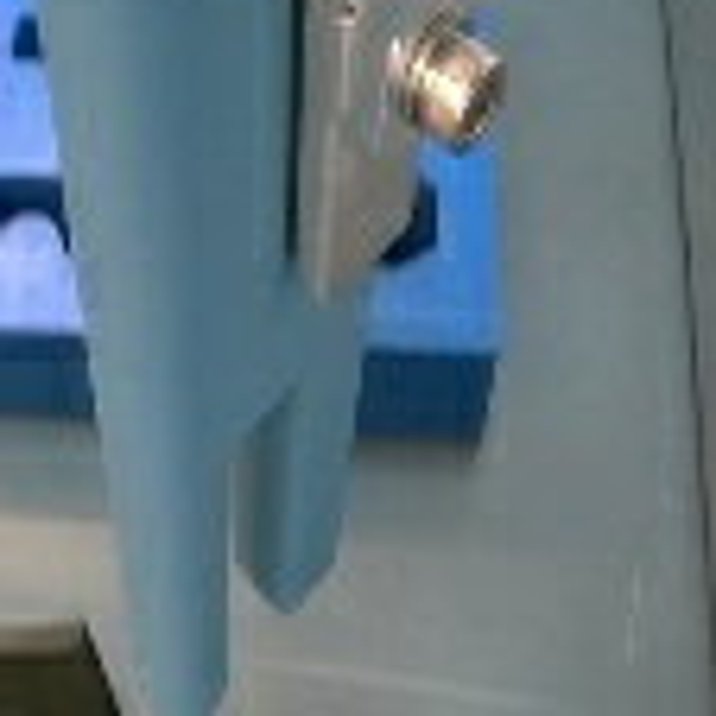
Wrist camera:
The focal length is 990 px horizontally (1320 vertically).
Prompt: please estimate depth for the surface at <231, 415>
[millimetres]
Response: 153mm

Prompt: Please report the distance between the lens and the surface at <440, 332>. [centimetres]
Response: 37.2cm

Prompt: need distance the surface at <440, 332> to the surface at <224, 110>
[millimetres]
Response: 257mm

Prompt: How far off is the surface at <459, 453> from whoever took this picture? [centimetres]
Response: 40.7cm

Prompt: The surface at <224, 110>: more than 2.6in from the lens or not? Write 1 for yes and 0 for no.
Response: 1

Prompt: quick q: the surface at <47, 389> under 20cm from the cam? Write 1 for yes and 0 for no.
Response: 0

